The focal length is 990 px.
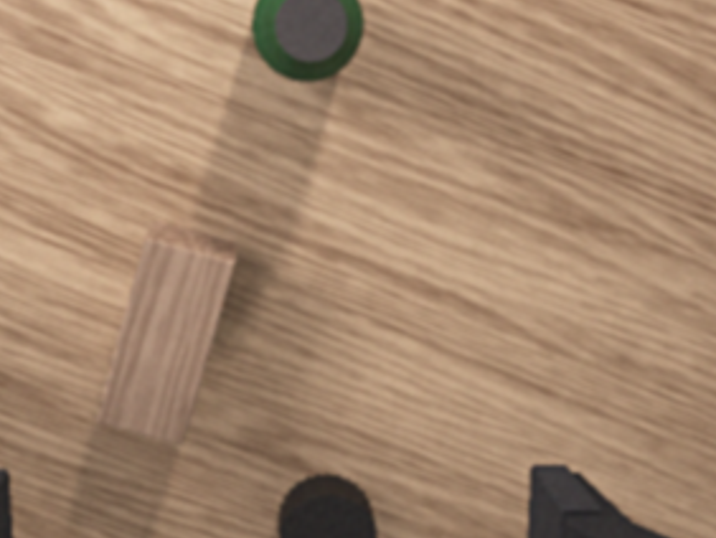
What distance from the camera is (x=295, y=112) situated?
1.732 ft

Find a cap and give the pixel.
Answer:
[326,529]

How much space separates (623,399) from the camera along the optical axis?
58.4 cm

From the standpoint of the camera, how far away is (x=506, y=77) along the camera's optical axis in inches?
21.05

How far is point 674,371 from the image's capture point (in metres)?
0.58

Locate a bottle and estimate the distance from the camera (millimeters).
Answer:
(308, 24), 416 millimeters

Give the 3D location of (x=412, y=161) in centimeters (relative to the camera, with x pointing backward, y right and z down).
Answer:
(-54.0, 2.9, -5.8)

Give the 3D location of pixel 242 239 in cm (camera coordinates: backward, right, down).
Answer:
(-54.1, -6.4, -1.6)

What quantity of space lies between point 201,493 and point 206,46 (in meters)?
0.26

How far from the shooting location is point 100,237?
0.53 metres

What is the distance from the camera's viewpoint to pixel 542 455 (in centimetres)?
58.8

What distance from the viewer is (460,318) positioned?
1.850 feet

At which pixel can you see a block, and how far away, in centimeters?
[166, 331], 49.8 centimeters

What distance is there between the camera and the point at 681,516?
60.5 cm
